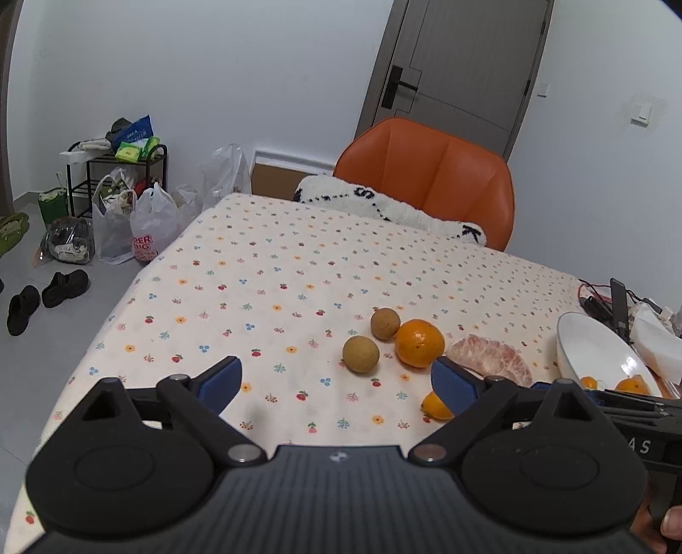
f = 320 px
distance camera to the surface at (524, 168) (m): 1.41
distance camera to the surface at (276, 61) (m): 1.27
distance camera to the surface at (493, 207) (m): 0.70
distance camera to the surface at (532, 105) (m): 1.32
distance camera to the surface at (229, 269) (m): 0.29
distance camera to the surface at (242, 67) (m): 1.27
